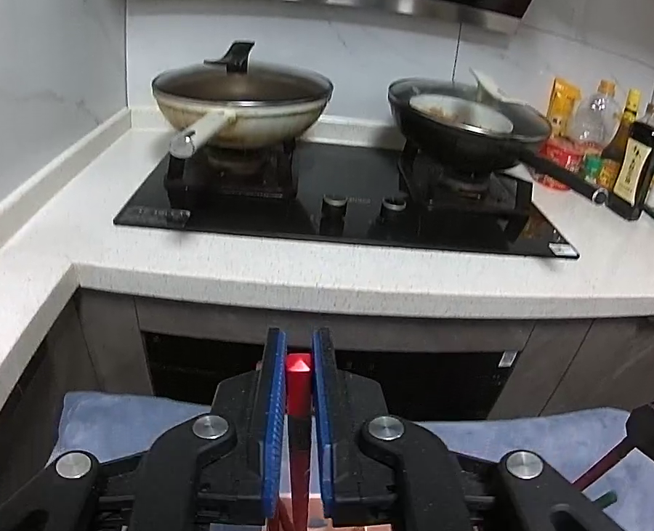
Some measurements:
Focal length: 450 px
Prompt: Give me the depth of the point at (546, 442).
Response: Close to 44.5 cm.

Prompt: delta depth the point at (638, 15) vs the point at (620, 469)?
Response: Around 46.9 cm, I think.

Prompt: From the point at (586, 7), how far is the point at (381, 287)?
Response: About 96.2 cm apart.

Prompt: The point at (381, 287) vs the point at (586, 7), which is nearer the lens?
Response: The point at (381, 287), I think.

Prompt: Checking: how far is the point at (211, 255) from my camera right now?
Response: Approximately 59.3 cm.

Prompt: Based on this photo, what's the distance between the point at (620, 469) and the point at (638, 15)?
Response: 115.6 cm

